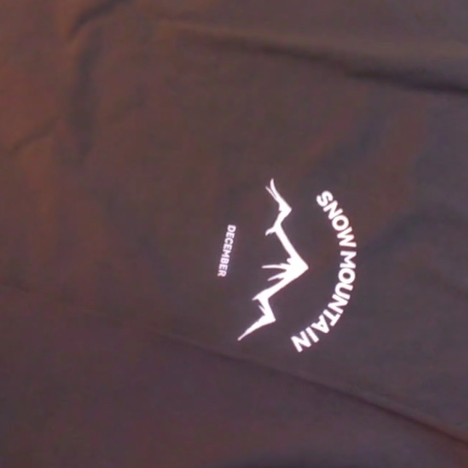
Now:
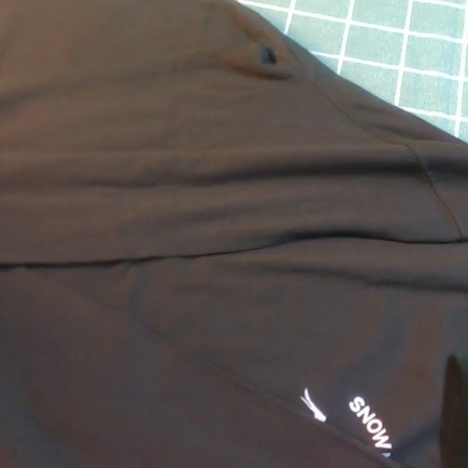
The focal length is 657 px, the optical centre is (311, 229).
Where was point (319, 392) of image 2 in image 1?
[285, 183]
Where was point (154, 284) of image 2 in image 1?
[109, 50]
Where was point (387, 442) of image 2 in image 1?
[352, 242]
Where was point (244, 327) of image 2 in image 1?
[210, 108]
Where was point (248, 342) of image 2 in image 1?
[213, 124]
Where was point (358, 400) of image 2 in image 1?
[326, 195]
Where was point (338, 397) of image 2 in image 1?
[305, 190]
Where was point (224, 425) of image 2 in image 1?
[184, 207]
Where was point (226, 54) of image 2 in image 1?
out of view
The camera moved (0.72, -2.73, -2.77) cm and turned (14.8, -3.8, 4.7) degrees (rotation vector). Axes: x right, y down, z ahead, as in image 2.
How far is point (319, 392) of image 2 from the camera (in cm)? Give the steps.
Same point in image 1: (285, 183)
Lens distortion: small
Without the rotation = (285, 183) rotated by (-14.8, 3.8, -4.7) degrees = (332, 355)
Parallax in y = 355 − 392 = -37 px
Pixels from centre = 355 − 229 = 126 px
Depth = (focal length × move down − pixels from centre × move ahead) / parallax = (657 × (-2.73) − 126 × (-2.77)) / (-37) = (-1793.61 − (-349.02)) / (-37) = -1444.59 / (-37) = 39.0 cm
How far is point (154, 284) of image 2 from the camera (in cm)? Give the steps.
Same point in image 1: (109, 50)
Lens distortion: small
Without the rotation = (109, 50) rotated by (-14.8, 3.8, -4.7) degrees = (155, 240)
Parallax in y = 240 − 284 = -44 px
Pixels from centre = 240 − 229 = 11 px
Depth = (focal length × move down − pixels from centre × move ahead) / parallax = (657 × (-2.73) − 11 × (-2.77)) / (-44) = (-1793.61 − (-30.47)) / (-44) = -1763.14 / (-44) = 40.1 cm
